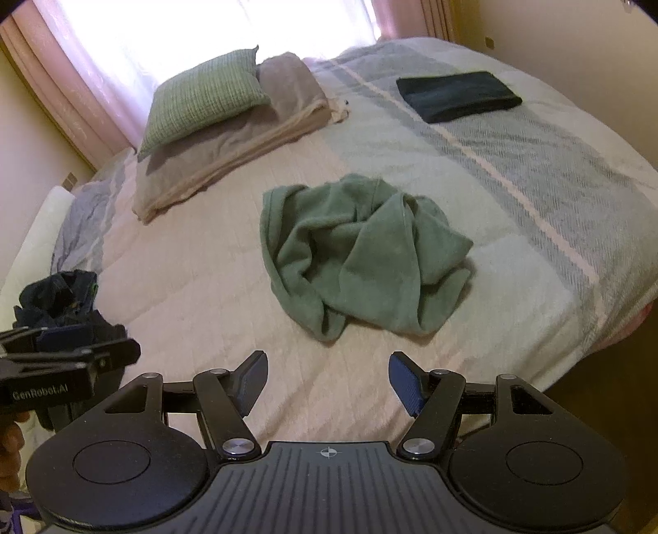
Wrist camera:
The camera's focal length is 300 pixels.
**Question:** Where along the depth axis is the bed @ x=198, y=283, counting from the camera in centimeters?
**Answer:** approx. 61.2 cm

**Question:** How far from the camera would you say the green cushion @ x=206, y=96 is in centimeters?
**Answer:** approx. 66.5 cm

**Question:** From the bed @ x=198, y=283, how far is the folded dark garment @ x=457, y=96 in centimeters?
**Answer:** approx. 77.7 cm

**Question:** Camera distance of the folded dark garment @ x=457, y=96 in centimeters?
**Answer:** approx. 64.1 cm

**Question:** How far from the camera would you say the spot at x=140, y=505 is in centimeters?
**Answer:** approx. 3.4 cm

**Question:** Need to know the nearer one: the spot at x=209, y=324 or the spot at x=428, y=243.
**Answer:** the spot at x=428, y=243

